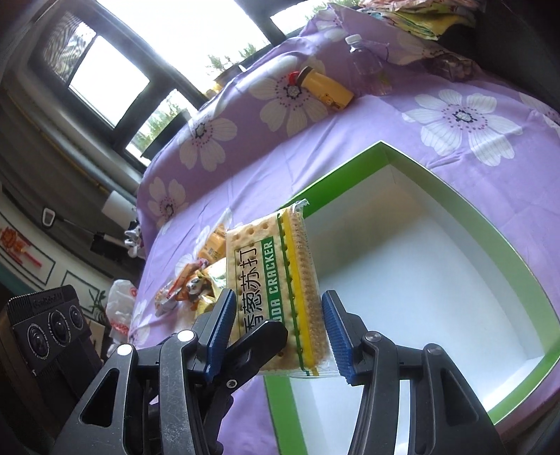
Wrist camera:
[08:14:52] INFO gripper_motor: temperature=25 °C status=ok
The white plastic bag at pixel <120, 308> is how far from the camera?

0.699 metres

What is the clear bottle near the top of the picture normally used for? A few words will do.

Holding drinks or other liquids.

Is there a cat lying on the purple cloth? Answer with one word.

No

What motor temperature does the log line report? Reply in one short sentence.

The log line reports a motor temperature of 25 °C.

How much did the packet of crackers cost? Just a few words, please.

Can't tell from the photo.

